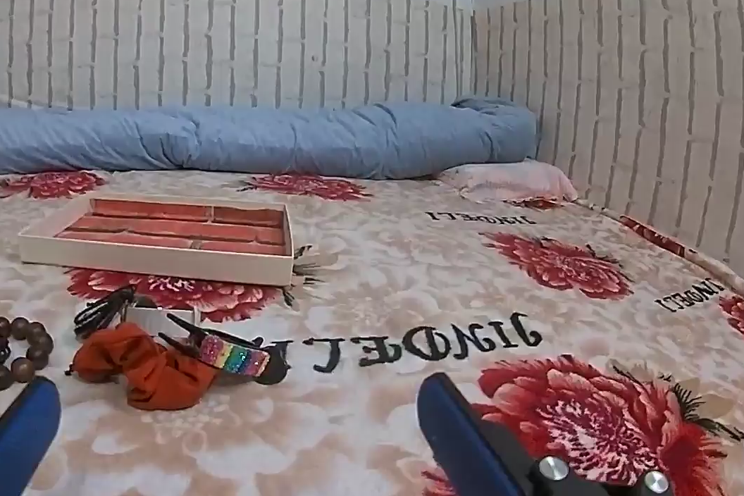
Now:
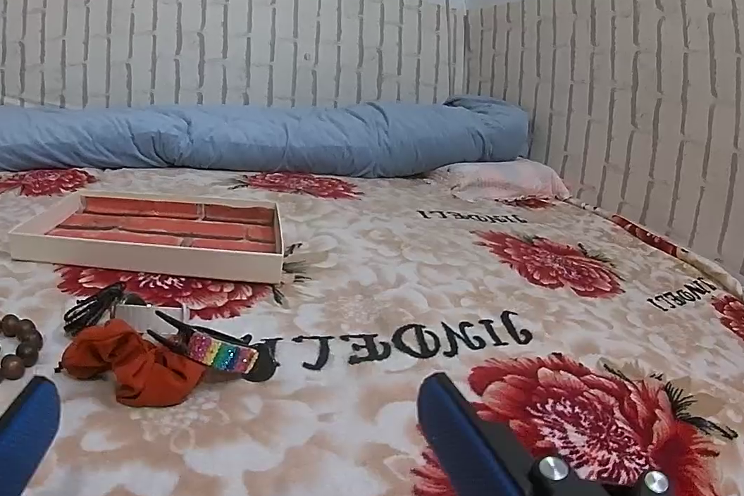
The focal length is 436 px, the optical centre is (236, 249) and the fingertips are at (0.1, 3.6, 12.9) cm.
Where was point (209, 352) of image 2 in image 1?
[220, 355]
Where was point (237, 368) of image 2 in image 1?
[248, 371]
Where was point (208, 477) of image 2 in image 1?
[220, 479]
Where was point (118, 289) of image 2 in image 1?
[128, 291]
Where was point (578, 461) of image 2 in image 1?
[588, 463]
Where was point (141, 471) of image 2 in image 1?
[153, 474]
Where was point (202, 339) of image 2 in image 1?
[214, 342]
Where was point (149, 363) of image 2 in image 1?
[161, 366]
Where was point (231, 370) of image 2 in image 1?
[242, 372]
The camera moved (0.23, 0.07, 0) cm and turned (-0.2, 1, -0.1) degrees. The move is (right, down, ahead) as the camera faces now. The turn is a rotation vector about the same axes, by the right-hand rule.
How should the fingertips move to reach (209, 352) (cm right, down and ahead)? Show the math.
In image 1: (220, 355)
Lens distortion: small
Without the rotation = (220, 355) rotated by (0.2, -1, 0.1) degrees = (212, 353)
Parallax in x = 212 − 209 = 3 px, too small to triangulate
Depth by eye ≈ 27.4 cm
Right of the camera ≈ -1.8 cm
Down from the camera ≈ 6.6 cm
From the fingertips = (right, down, depth) − fingertips = (-1.8, 6.6, 27.4) − (0.1, 3.6, 12.9) = (-1.9, 3.0, 14.5) cm
Is that point where the fingertips would close? no
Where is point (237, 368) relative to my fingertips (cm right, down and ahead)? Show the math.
In image 1: (248, 371)
Lens distortion: small
Without the rotation = (248, 371) rotated by (0.2, -1, 0.1) degrees = (240, 369)
Parallax in x = 240 − 237 = 3 px, too small to triangulate
Depth by eye ≈ 29.0 cm
Right of the camera ≈ 0.0 cm
Down from the camera ≈ 8.2 cm
From the fingertips = (right, down, depth) − fingertips = (0.0, 8.2, 29.0) − (0.1, 3.6, 12.9) = (-0.1, 4.6, 16.1) cm
Is that point where the fingertips would close? no
